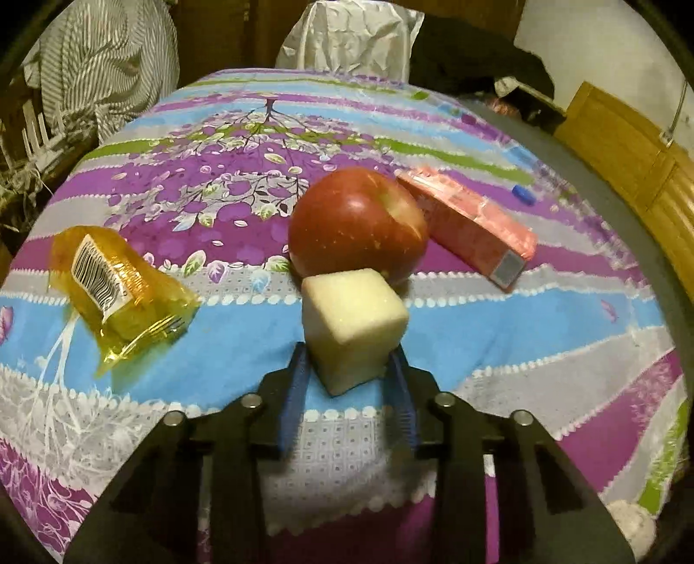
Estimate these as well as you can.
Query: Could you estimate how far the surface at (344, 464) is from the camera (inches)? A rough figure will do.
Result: Estimated at 4 inches.
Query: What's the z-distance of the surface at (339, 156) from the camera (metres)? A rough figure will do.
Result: About 0.27 metres.
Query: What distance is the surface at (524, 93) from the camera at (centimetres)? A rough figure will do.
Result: It's about 92 centimetres away.
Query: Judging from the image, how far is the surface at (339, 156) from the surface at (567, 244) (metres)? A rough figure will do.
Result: It comes to 0.32 metres.
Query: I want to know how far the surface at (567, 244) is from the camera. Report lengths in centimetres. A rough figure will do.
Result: I'd estimate 27 centimetres.
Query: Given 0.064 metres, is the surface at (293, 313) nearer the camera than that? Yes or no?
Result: No.
